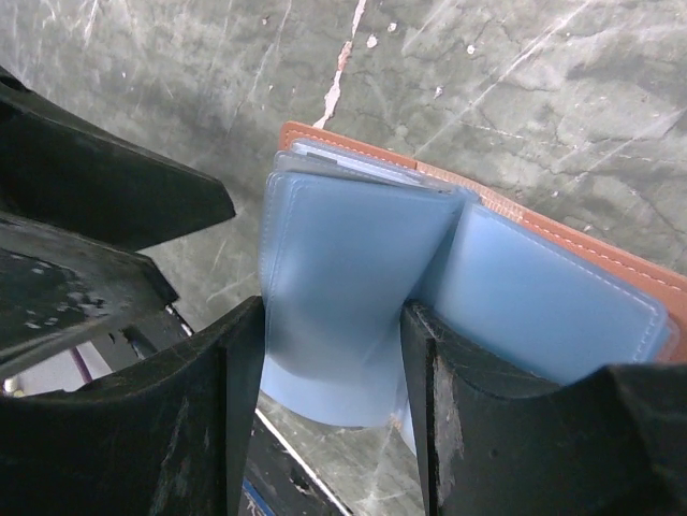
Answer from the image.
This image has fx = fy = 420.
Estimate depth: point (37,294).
Its depth is about 9.1 cm.
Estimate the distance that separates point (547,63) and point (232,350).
Approximately 11.2 cm.
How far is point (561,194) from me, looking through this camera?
The camera is 11.7 cm from point (561,194).
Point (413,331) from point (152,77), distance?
They're about 19.8 cm apart.
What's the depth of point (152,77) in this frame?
Close to 22.6 cm.
